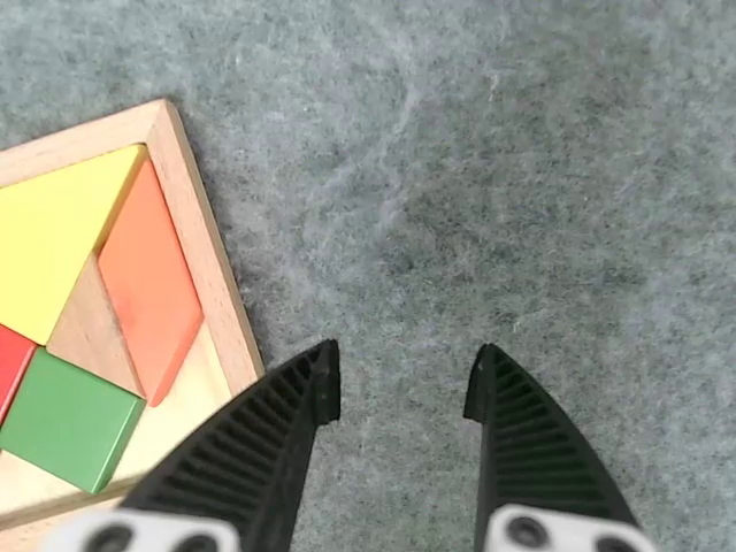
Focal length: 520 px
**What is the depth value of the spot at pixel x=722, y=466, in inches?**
around 6.8 in

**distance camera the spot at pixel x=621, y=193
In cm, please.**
around 16.6 cm

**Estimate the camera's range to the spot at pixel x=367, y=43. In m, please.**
around 0.164 m

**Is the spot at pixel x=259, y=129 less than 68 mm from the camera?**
no

